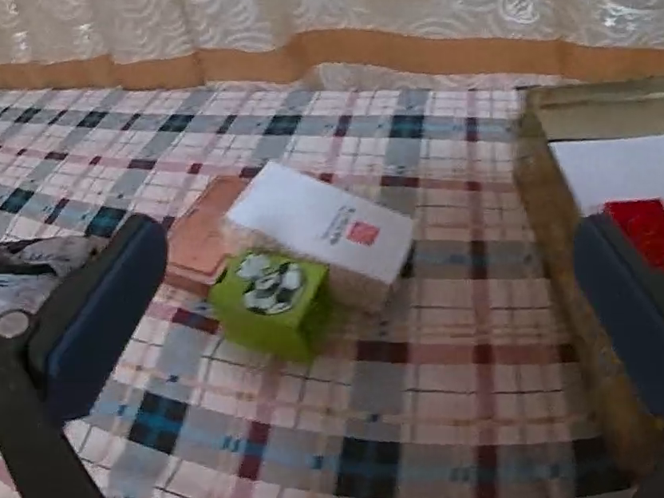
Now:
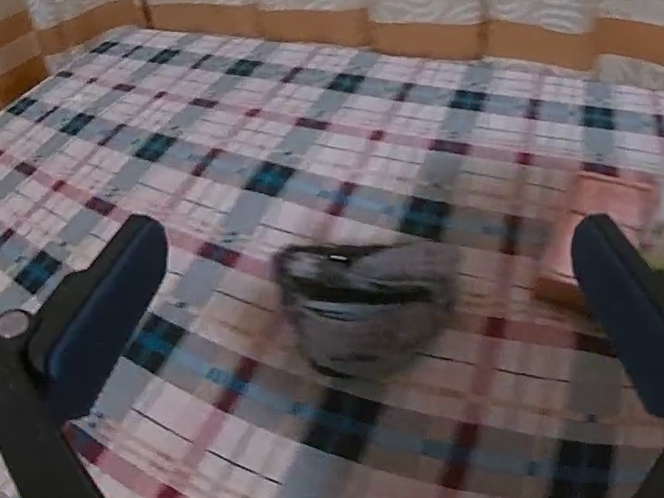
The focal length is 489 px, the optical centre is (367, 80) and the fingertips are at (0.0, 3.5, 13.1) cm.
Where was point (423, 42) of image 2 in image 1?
[156, 77]
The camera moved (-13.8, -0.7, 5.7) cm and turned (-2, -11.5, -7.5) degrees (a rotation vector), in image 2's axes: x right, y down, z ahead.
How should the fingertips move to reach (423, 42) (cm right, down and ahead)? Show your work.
Same point in image 1: (156, 77)
Lens distortion: too large to triangulate
Depth by eye ≈ 35.6 cm
Right of the camera = (x − centre x) × depth / focal length = (423 − 367) × 35.6 / 489 = 4.1 cm
Down from the camera = (y − centre y) × depth / focal length = (42 − 80) × 35.6 / 489 = -2.8 cm
From the fingertips = (right, down, depth) − fingertips = (4.1, -2.8, 35.6) − (0.0, 3.5, 13.1) = (4.1, -6.3, 22.5) cm
Between the fingers? no
